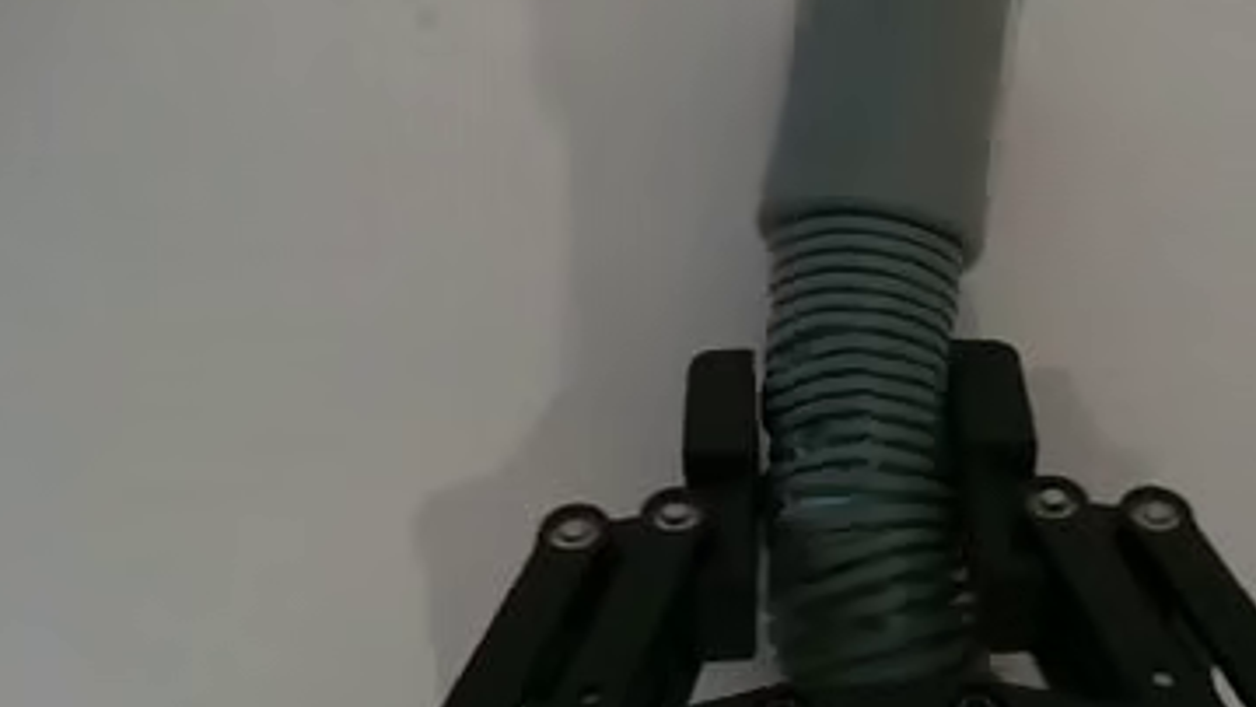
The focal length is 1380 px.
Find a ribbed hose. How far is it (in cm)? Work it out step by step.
Location: (855, 330)
Endpoints: (766, 295), (958, 305)
Size in pixels = sqrt((958 - 766)**2 + (305 - 295)**2) = 192 px
Actual size ~ 2.3 cm
Distance = focal length * actual size / size in pixels = 1380 * 2.3 / 192 = 16.5 cm
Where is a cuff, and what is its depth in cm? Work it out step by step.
Location: (897, 82)
Endpoints: (789, 62), (1003, 95)
Size in pixels = sqrt((1003 - 789)**2 + (95 - 62)**2) = 217 px
Actual size ~ 2.6 cm
Distance = focal length * actual size / size in pixels = 1380 * 2.6 / 217 = 16.5 cm
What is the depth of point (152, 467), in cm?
15.2
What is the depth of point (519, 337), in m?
0.156
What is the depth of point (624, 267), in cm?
15.8
